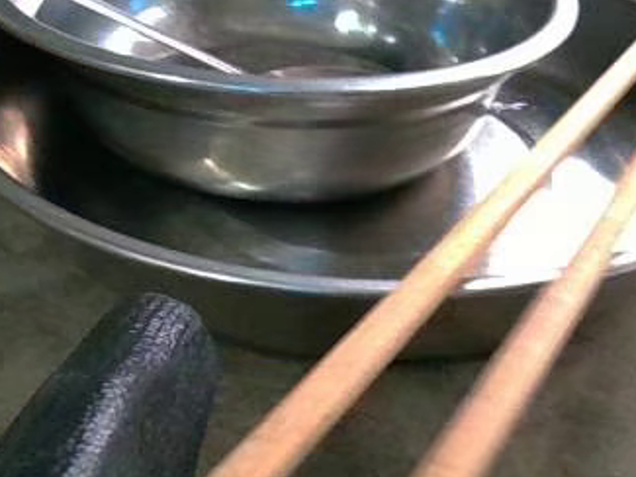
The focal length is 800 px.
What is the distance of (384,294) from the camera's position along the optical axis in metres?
0.118

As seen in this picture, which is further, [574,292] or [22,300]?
[22,300]

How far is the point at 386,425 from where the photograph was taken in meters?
0.140

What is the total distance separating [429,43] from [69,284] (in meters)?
0.125

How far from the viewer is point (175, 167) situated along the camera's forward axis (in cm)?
17.6

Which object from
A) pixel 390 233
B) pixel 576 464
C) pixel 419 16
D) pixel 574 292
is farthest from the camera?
pixel 419 16

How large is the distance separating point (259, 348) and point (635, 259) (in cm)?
7.0

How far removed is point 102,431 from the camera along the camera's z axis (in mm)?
69

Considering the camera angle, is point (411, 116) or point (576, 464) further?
point (411, 116)

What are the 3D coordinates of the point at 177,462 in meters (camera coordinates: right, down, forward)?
(-0.014, 0.022, 0.080)

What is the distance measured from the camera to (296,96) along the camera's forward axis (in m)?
0.146

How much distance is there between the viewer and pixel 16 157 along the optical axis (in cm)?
17.4

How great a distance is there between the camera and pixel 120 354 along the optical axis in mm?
80

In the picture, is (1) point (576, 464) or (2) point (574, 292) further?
(1) point (576, 464)

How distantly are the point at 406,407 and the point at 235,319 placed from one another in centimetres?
3.5

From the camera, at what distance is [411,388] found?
0.484 ft

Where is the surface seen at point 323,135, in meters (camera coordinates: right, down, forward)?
(0.001, -0.021, 0.161)

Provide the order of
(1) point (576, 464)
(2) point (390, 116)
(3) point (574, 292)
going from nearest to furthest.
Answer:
(3) point (574, 292) < (1) point (576, 464) < (2) point (390, 116)

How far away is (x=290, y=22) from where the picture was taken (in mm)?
250

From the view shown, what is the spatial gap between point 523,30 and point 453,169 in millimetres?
39

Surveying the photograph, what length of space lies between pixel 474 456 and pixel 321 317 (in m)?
0.045

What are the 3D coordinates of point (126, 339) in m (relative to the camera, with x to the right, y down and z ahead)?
(-0.020, 0.010, 0.083)

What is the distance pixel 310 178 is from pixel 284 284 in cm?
5.7
